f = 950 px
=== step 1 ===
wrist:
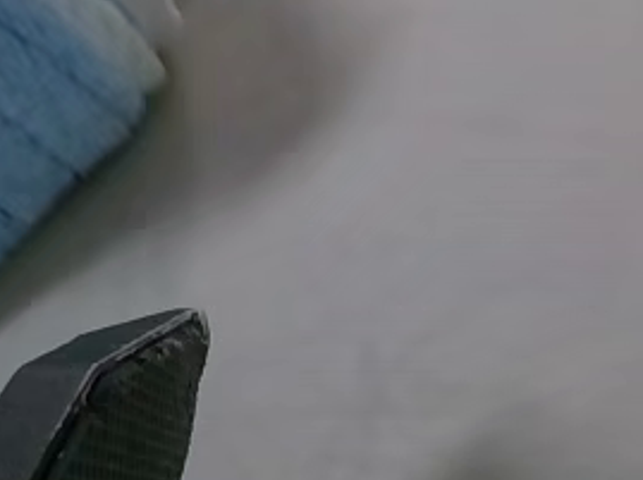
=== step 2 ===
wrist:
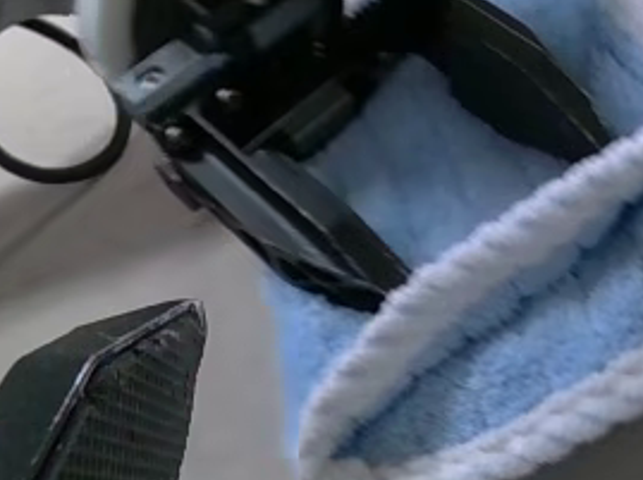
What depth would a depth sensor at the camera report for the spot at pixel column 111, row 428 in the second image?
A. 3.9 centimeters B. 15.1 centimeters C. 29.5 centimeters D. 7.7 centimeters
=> D.
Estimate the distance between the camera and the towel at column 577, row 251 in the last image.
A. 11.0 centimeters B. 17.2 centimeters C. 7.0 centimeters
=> B.
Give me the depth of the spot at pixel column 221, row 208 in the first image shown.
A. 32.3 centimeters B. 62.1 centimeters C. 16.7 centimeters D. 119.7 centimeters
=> C.
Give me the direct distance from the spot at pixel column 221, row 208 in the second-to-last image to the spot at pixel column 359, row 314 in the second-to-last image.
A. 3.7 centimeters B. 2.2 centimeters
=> A.
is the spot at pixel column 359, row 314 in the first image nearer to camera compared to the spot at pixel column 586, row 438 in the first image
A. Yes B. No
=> B.
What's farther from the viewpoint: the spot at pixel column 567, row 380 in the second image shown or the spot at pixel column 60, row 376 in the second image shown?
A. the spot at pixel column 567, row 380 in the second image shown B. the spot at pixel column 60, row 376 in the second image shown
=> A.
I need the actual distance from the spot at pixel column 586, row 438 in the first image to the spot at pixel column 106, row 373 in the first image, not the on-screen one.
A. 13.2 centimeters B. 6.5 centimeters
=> B.
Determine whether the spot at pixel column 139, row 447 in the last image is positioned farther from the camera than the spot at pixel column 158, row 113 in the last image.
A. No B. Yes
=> A.
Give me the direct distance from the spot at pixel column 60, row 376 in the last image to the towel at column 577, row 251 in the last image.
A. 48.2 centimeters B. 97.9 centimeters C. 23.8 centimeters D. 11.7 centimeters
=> D.
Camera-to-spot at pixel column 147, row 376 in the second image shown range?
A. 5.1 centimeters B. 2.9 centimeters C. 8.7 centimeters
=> C.
